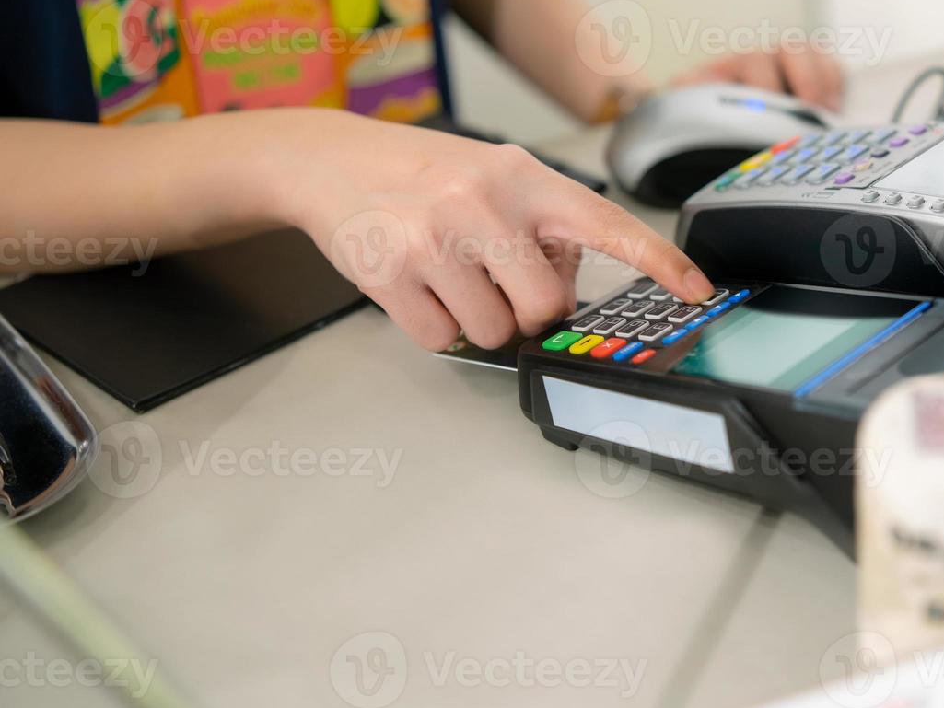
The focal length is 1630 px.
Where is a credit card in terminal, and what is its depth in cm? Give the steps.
Location: (483, 354)
Endpoints: (439, 354), (516, 354)
Size in the image = 516 - 439 = 77 px
Physical size: about 2.7 cm
Distance from the camera = focal length * physical size / size in the image = 1630 * 2.7 / 77 = 57.2 cm
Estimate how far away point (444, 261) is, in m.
0.544
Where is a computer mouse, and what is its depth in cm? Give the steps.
Location: (702, 138)
Endpoints: (610, 166), (826, 111)
Size in the image = sqrt((826 - 610)^2 + (166 - 111)^2) = 223 px
Physical size: about 9.3 cm
Distance from the camera = focal length * physical size / size in the image = 1630 * 9.3 / 223 = 68.0 cm
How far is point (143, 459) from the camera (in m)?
0.541
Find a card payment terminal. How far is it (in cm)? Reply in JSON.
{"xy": [761, 382], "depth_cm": 47.5}
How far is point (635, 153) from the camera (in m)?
0.684
